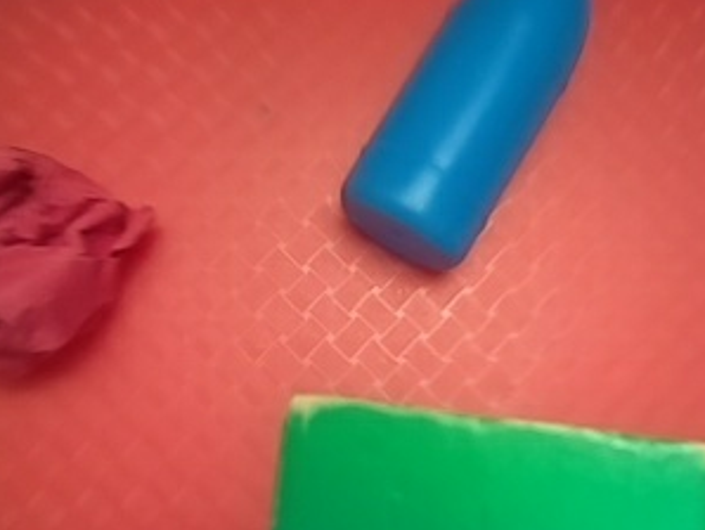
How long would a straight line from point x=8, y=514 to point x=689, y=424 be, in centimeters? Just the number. 18.2
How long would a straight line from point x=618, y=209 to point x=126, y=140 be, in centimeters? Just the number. 13.3
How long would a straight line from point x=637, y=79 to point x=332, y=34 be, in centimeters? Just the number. 8.6
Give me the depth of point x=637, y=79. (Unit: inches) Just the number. 8.6
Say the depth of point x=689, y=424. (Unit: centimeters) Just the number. 20.5
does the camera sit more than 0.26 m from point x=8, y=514 no
